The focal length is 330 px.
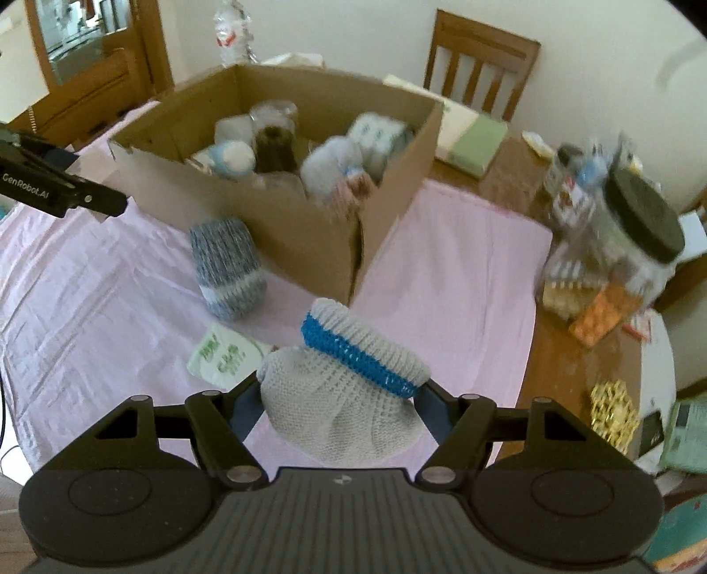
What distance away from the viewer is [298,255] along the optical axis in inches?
9.30

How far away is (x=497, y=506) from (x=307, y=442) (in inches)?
3.34

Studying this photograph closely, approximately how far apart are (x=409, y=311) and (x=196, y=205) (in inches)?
7.85

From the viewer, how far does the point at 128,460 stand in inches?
1.99

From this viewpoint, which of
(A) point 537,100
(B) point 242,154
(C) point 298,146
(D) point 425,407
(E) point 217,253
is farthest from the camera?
(A) point 537,100

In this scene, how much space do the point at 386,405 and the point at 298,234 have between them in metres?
0.138

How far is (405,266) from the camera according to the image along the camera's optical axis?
0.957 ft

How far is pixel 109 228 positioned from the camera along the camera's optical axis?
289 mm

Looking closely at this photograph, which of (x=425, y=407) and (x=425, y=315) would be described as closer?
(x=425, y=407)

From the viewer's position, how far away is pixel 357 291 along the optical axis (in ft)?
0.872

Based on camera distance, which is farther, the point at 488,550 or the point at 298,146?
the point at 298,146

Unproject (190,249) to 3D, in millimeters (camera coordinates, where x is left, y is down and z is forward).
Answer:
(155, -51, 279)

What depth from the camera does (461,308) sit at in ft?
0.900

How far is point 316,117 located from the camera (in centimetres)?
34.9

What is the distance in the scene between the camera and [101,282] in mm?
250

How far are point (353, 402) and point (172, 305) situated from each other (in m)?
0.217

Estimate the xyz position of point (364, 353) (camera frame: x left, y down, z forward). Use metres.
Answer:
(-0.004, 0.019, 0.120)

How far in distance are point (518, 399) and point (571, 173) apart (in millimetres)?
256

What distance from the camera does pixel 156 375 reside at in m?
0.225

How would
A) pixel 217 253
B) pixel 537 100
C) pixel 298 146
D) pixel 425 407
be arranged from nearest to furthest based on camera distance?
1. pixel 425 407
2. pixel 217 253
3. pixel 298 146
4. pixel 537 100

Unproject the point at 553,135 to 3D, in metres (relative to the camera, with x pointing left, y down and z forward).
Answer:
(-0.682, -0.573, 0.852)

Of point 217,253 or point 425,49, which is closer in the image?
point 217,253

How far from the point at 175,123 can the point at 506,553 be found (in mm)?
447
